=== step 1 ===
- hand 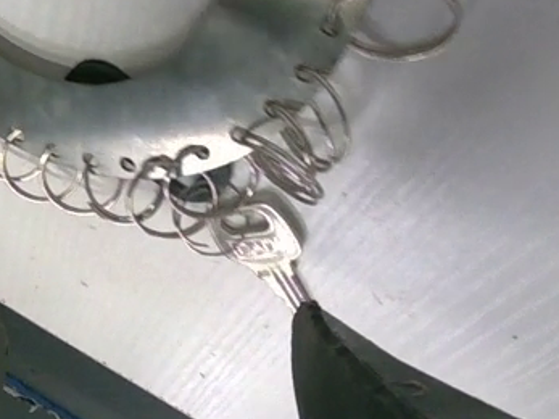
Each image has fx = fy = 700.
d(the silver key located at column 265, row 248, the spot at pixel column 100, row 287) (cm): 6.6
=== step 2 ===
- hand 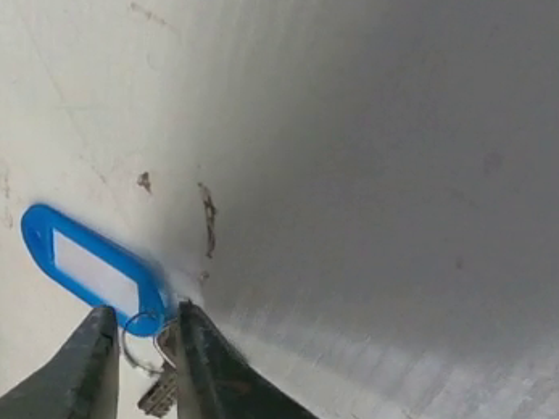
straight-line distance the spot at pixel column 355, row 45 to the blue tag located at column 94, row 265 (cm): 9.0
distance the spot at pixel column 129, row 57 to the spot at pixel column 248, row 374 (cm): 6.0
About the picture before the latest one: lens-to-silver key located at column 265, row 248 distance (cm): 18.7
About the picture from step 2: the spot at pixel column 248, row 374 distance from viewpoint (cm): 10.1
